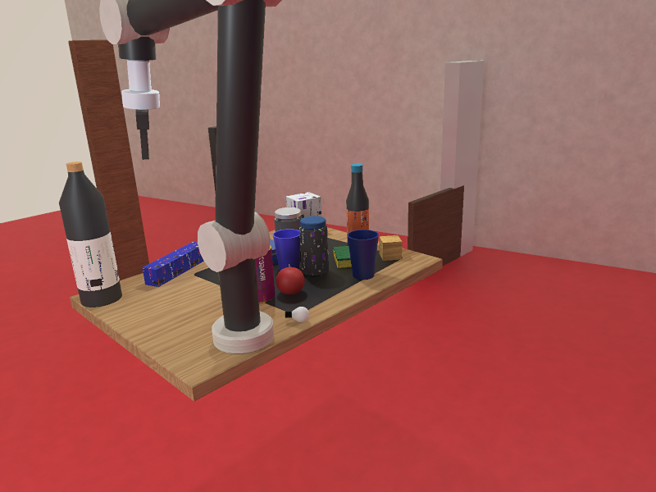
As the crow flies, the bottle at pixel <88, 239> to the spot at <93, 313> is 16.0 cm.
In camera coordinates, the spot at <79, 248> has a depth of 111.2 cm.
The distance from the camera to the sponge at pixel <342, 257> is 131.6 cm.
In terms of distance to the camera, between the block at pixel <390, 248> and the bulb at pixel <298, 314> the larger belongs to the block.
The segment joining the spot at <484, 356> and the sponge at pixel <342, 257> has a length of 146.5 cm.
